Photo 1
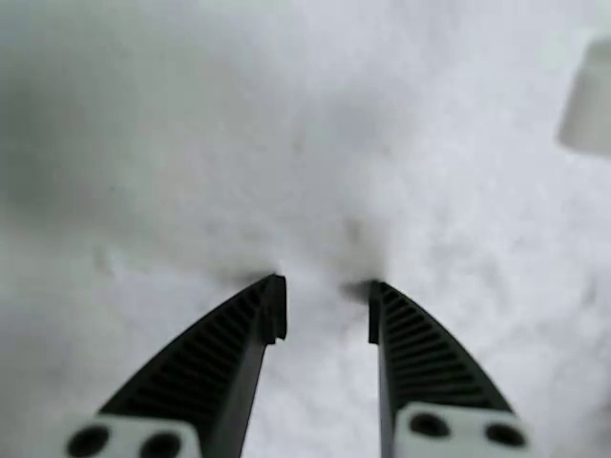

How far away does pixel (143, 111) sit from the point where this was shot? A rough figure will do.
Judging by eye, pixel (143, 111) is 12 cm from the camera.

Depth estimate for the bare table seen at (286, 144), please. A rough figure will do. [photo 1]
Judging by eye, the bare table seen at (286, 144) is 13 cm from the camera.

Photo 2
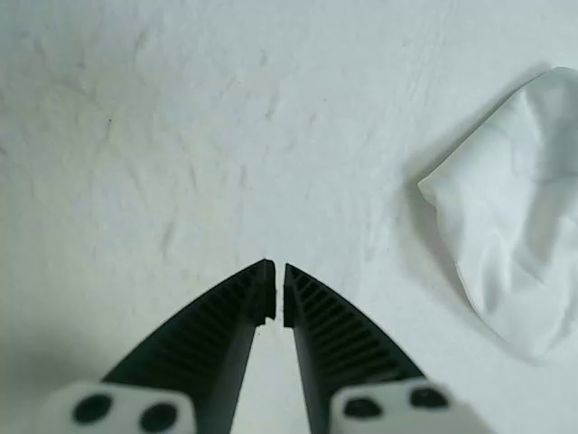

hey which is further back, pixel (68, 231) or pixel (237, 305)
Out of pixel (68, 231) and pixel (237, 305), the one further from the camera is pixel (68, 231).

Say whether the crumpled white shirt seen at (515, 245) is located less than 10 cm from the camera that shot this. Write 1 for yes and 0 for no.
0

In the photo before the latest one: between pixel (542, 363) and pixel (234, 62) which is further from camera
Ranking pixel (542, 363) and pixel (234, 62) by depth, the farther comes out as pixel (542, 363).

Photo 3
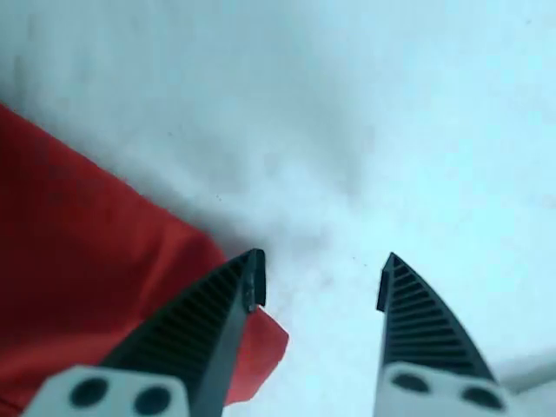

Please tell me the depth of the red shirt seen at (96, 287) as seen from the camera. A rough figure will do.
Relative to the camera, the red shirt seen at (96, 287) sits at a depth of 15 cm.

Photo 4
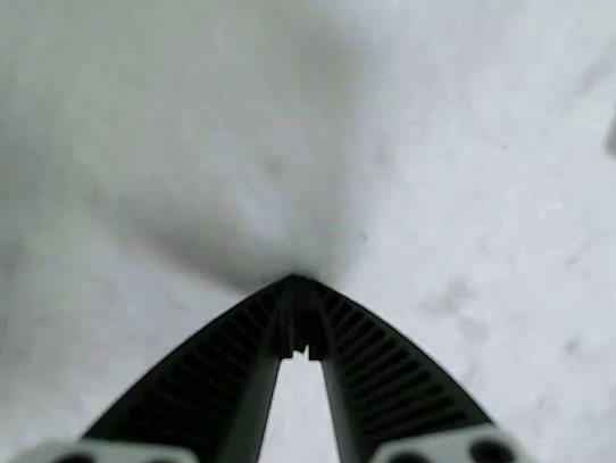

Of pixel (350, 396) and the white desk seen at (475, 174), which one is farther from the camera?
As for the white desk seen at (475, 174) and pixel (350, 396), the farther away is the white desk seen at (475, 174).

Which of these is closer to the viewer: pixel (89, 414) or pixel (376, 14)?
In the depth comparison of pixel (89, 414) and pixel (376, 14), the closer one is pixel (376, 14).

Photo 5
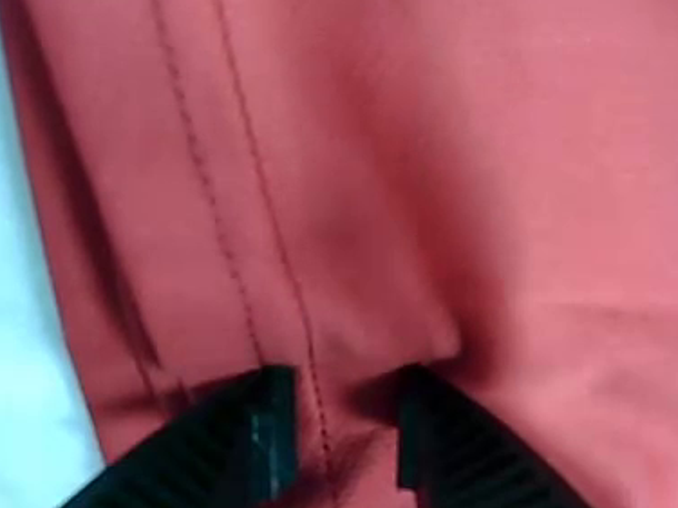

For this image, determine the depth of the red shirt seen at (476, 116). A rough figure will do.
In this image, the depth of the red shirt seen at (476, 116) is roughly 11 cm.

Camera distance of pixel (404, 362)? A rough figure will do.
In this image, the depth of pixel (404, 362) is roughly 13 cm.

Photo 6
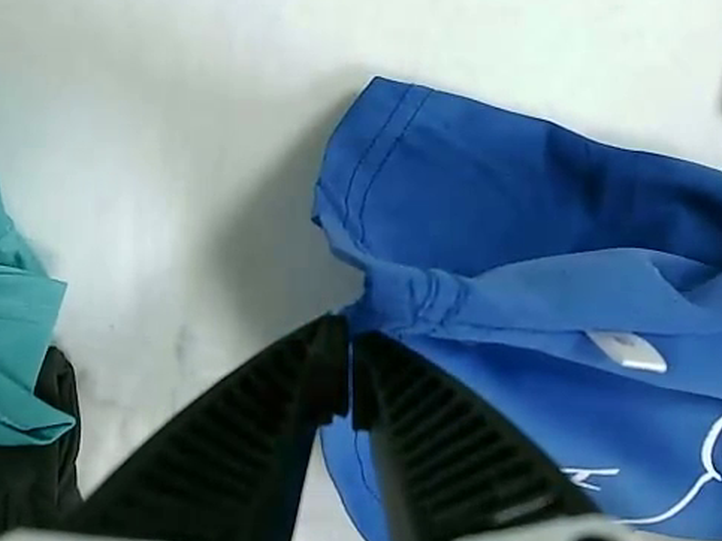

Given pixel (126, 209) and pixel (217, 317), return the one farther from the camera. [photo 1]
Ranking pixel (126, 209) and pixel (217, 317) by depth, the farther comes out as pixel (126, 209).

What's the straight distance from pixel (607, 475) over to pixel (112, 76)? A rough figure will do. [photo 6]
Going straight from pixel (607, 475) to pixel (112, 76) covers 23 cm.

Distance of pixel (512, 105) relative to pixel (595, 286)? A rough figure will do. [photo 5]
Pixel (512, 105) lies at a distance from pixel (595, 286) of about 3 cm.

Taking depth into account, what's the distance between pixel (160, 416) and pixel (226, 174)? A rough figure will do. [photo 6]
Measured in 3D, the distance from pixel (160, 416) to pixel (226, 174) is 10 cm.

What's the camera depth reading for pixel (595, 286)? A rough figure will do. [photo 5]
Pixel (595, 286) appears at a camera distance of 12 cm.

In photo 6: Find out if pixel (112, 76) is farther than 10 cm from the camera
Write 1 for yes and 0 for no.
1

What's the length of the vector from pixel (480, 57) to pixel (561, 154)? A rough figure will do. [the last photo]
Taking depth into account, pixel (480, 57) and pixel (561, 154) are 5 cm apart.

